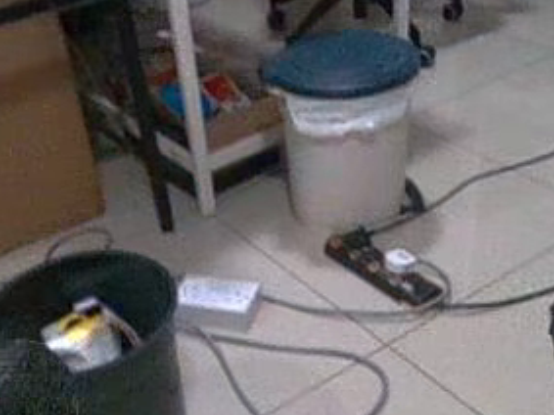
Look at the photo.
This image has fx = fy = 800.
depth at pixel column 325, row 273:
53.0 inches
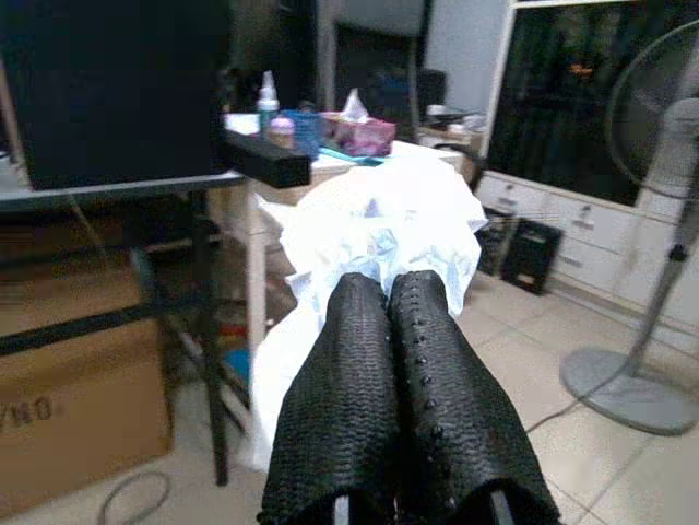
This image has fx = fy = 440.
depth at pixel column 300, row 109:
33.7 inches
